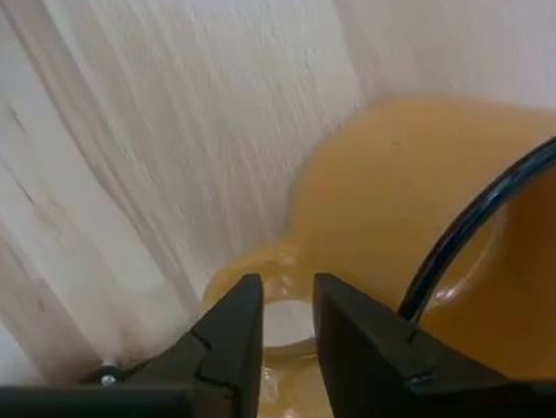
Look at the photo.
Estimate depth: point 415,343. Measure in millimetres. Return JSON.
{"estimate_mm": 70}
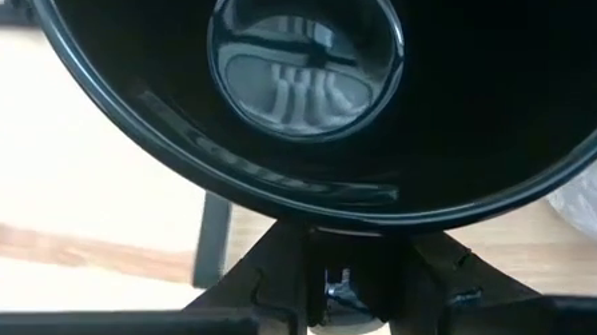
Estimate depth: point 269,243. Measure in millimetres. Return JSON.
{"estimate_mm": 81}
